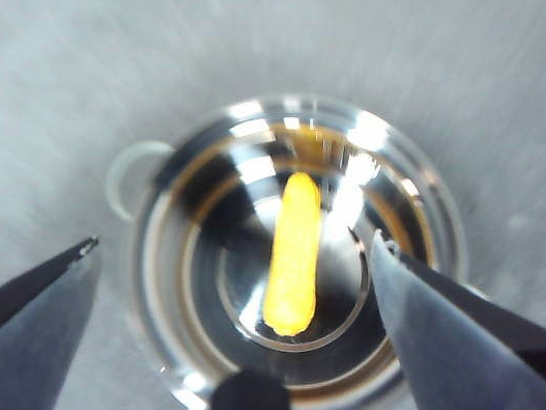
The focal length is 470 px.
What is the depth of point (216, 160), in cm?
37.7
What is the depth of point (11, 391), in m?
0.09
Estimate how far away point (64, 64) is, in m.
0.58
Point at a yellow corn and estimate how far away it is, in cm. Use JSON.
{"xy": [290, 290], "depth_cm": 36.4}
